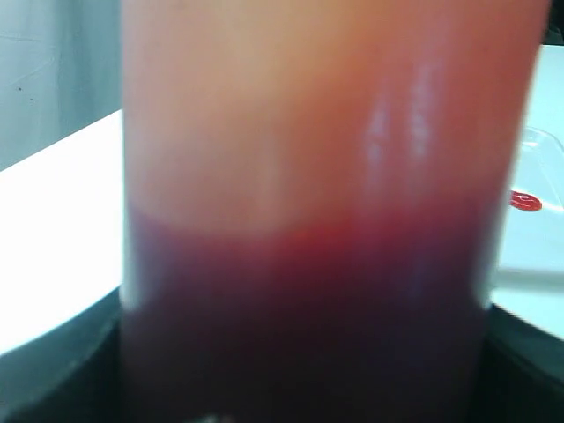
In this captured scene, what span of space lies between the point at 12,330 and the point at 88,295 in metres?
0.047

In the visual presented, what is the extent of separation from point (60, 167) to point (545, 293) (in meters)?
0.442

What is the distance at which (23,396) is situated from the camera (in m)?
0.062

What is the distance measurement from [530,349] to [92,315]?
3.15 inches

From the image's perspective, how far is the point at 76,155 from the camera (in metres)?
0.475

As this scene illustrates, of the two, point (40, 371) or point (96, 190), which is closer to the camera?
point (40, 371)

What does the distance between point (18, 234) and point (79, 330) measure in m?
0.336

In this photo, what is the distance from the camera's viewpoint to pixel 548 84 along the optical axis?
52.3cm

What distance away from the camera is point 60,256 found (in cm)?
33.4

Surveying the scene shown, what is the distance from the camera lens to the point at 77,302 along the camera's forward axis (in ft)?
0.962

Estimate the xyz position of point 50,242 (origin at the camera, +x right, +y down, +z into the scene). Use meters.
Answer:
(-0.184, 0.041, 0.350)

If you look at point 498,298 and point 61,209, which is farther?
point 61,209

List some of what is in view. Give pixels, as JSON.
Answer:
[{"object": "bottle", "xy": [317, 176]}]

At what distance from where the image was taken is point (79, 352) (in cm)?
7.3

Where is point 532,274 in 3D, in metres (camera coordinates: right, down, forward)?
(0.161, 0.053, 0.281)

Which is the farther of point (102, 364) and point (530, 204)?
point (530, 204)

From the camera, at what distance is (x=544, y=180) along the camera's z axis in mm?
361

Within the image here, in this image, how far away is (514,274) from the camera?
0.921ft
